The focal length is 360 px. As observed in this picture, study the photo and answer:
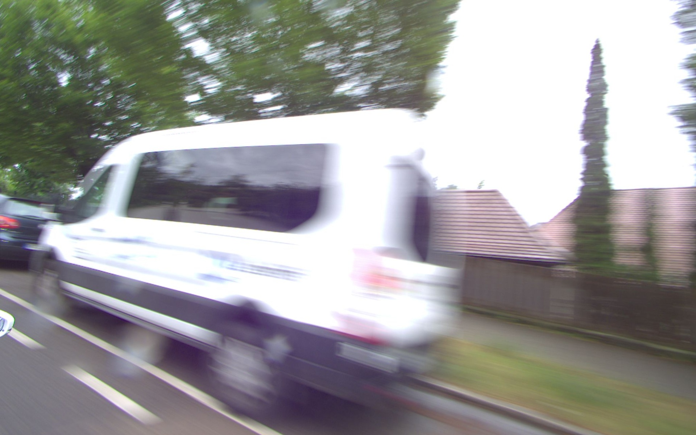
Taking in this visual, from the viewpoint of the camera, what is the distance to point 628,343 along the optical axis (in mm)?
6655

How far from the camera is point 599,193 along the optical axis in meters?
7.38

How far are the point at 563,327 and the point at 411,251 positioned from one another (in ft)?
20.1

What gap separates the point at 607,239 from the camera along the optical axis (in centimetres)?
759

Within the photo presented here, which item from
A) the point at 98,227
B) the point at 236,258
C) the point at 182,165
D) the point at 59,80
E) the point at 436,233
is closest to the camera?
the point at 236,258

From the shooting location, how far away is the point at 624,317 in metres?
6.78

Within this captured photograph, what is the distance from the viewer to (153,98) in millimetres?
5831

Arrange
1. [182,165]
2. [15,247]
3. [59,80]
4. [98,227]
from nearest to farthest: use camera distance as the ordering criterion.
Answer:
[182,165] → [98,227] → [15,247] → [59,80]

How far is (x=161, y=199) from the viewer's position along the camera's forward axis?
12.2 ft

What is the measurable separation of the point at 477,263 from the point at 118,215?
22.9ft

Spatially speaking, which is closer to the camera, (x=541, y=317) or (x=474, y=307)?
(x=541, y=317)

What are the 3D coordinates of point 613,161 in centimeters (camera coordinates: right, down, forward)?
(560, -133, 758)

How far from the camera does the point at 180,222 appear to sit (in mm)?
3527

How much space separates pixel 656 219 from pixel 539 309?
9.28 feet

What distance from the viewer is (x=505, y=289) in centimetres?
785

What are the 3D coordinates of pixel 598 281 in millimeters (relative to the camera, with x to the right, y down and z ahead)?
(4894, 1028, 7034)

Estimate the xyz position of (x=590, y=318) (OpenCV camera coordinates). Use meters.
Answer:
(4.74, 1.73, 7.05)

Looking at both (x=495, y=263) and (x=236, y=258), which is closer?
(x=236, y=258)

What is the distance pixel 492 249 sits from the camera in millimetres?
8875

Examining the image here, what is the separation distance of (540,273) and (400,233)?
613cm

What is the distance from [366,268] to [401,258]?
34 centimetres

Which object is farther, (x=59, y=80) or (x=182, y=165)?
(x=59, y=80)

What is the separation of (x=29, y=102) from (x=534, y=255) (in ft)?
39.9
